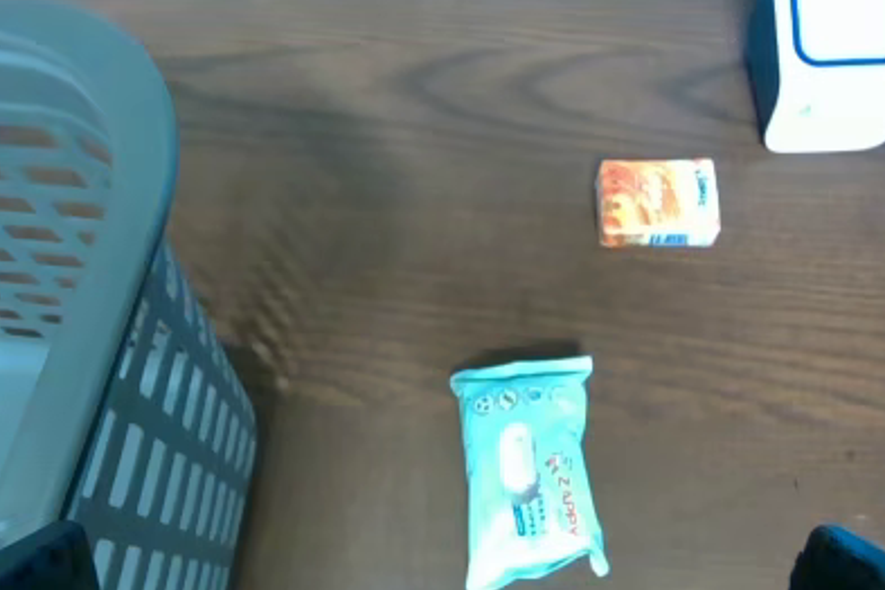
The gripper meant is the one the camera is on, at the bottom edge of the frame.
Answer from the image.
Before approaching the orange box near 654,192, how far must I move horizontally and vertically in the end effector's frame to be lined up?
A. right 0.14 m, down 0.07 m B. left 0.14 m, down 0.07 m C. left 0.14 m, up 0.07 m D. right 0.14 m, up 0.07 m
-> A
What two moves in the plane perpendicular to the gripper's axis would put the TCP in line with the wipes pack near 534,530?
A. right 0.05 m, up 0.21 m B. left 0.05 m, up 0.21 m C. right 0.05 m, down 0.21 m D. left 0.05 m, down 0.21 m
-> C
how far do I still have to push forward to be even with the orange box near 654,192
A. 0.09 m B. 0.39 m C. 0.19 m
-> B
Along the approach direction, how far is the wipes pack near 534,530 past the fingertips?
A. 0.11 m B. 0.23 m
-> B
